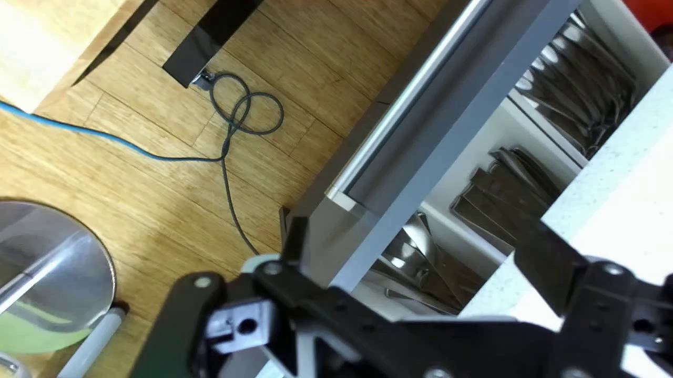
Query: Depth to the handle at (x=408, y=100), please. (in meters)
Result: It's roughly 0.362 m from the lens.
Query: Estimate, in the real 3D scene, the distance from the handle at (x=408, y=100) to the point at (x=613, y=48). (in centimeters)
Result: Roughly 20.1 cm.
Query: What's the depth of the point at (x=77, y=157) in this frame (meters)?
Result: About 1.054 m.
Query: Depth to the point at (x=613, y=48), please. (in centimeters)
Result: The depth is 36.5 cm.
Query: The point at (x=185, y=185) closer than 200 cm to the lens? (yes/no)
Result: yes
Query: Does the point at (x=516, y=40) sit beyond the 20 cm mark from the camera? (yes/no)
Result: yes
